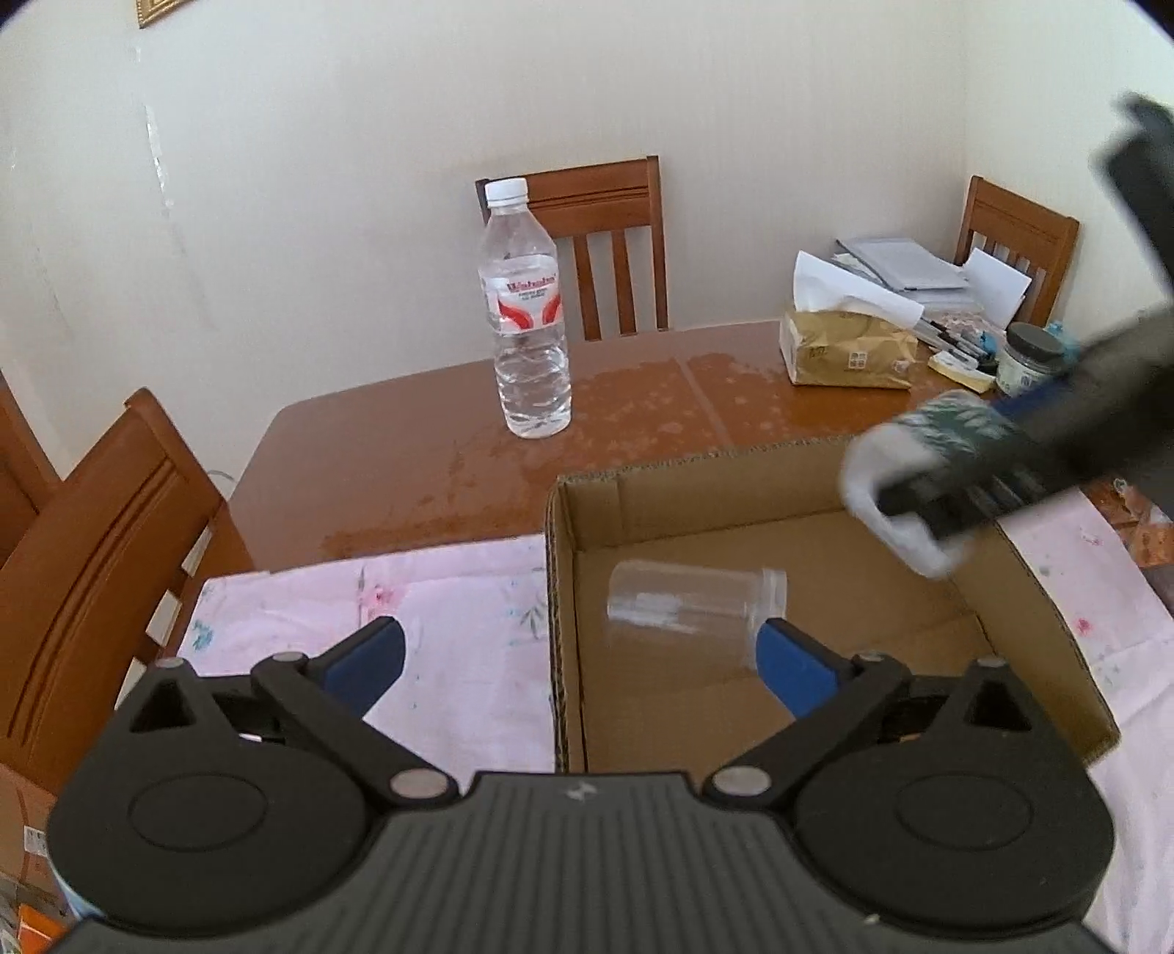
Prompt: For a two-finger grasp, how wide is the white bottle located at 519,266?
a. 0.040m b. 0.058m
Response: b

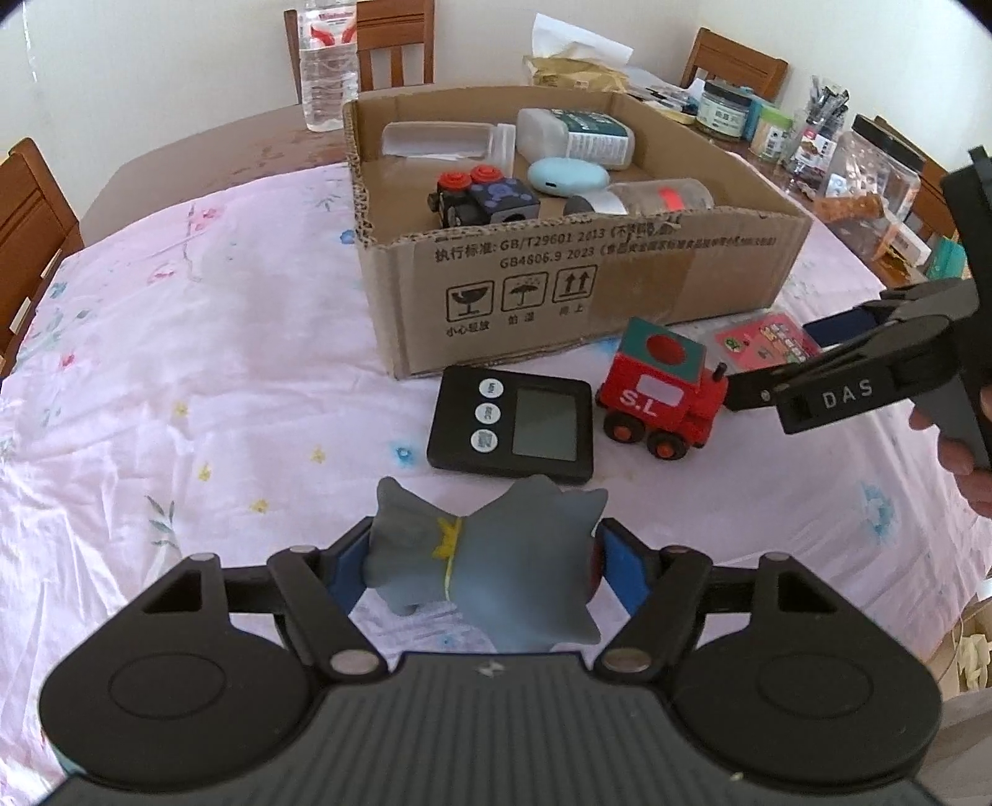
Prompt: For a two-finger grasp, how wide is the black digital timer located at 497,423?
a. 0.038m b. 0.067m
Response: b

